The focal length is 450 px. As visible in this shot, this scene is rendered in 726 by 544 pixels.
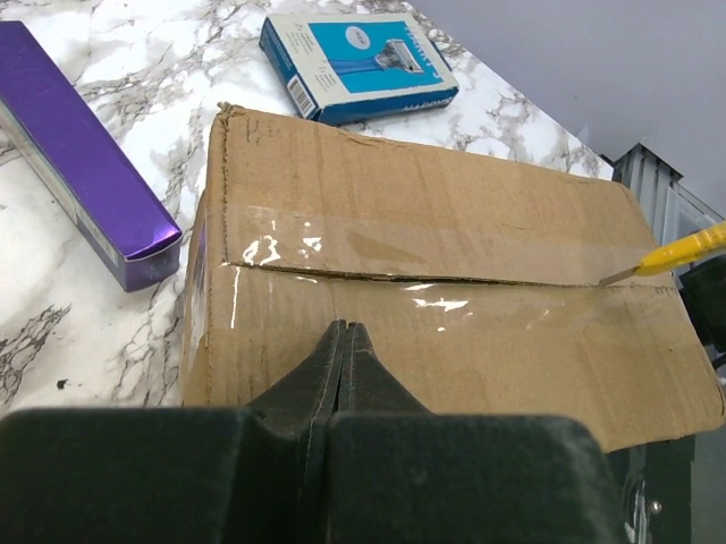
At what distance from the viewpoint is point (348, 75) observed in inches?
17.12

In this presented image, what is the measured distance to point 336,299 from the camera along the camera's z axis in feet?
0.51

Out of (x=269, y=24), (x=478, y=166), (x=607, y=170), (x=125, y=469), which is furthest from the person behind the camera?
(x=607, y=170)

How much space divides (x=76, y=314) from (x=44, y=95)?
140 millimetres

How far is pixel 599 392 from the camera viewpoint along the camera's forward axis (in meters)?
0.19

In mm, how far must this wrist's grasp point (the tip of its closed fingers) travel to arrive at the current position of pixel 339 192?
58

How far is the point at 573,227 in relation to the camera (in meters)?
0.23

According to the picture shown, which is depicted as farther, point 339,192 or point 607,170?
point 607,170

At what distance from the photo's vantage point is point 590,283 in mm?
209

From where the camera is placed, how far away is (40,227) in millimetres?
291

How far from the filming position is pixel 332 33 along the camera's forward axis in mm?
449

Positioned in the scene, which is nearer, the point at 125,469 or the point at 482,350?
the point at 125,469

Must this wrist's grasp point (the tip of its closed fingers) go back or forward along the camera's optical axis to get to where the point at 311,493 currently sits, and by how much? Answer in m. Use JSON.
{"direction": "back", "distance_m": 0.092}

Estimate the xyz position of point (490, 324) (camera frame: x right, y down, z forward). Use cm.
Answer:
(5.0, 1.9, 17.8)

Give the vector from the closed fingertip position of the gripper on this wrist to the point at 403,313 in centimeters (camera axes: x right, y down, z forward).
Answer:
(2.0, -0.6, 1.5)

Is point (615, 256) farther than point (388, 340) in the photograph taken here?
Yes

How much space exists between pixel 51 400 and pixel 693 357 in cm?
34.9

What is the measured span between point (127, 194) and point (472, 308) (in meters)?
0.22

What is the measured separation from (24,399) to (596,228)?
0.33 m

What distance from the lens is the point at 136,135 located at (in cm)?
34.7

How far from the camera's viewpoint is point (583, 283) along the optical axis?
0.681ft

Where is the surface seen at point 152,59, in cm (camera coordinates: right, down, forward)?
(-18.6, -19.0, 38.2)

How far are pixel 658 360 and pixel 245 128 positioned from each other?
0.694 ft

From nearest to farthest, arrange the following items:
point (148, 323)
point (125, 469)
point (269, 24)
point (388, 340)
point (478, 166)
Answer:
point (125, 469), point (388, 340), point (478, 166), point (148, 323), point (269, 24)

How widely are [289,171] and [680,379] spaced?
0.20 meters

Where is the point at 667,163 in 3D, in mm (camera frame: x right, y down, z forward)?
(461, -174, 672)

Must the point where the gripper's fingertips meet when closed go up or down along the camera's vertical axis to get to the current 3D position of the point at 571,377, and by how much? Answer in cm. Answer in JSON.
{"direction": "down", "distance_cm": 2.3}
